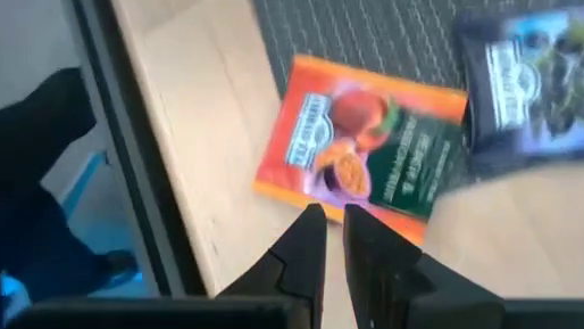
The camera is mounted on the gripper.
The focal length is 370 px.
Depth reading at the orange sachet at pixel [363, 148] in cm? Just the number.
15.7
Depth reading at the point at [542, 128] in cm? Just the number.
13.7
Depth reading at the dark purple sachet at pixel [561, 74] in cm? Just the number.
13.6
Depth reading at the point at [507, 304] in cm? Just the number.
3.4
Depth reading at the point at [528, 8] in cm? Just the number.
14.2
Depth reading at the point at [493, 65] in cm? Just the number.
14.5
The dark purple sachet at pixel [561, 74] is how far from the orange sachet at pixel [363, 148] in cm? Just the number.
8.1
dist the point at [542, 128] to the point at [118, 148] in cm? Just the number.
19.6
